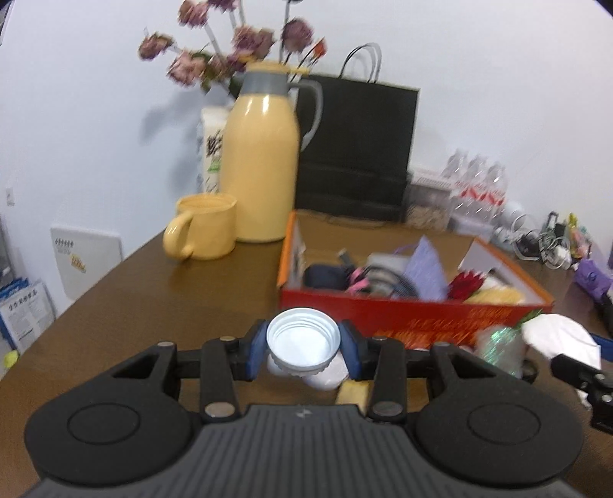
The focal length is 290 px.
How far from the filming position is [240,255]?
1.431ft

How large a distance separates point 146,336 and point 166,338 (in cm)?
2.3

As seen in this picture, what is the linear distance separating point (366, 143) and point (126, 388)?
589 mm

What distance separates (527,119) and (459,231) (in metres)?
0.436

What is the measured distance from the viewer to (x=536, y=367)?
8.58 inches

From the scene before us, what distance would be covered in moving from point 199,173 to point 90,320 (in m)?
0.386

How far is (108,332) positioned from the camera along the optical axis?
242 millimetres

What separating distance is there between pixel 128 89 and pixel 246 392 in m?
0.862

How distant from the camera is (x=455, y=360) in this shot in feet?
0.279

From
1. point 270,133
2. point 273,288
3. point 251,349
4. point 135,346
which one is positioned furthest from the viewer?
point 270,133

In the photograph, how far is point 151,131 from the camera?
67.0 cm

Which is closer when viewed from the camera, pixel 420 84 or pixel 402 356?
pixel 402 356

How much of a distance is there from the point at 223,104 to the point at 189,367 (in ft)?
2.324

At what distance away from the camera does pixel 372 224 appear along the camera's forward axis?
0.442m

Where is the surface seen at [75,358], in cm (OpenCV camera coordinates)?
(-22.1, 10.0, 19.7)

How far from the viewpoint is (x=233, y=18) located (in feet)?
1.737

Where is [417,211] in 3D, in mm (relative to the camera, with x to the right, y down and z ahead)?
(246, -95, 584)

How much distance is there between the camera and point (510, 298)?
0.274 m

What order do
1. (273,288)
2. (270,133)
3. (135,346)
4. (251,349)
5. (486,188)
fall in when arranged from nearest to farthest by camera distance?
(251,349)
(135,346)
(273,288)
(270,133)
(486,188)

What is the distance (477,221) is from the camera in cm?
60.2

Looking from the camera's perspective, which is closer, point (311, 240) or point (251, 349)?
point (251, 349)

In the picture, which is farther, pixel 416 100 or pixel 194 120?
pixel 194 120

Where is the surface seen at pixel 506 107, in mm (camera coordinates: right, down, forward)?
(555, -407, 558)
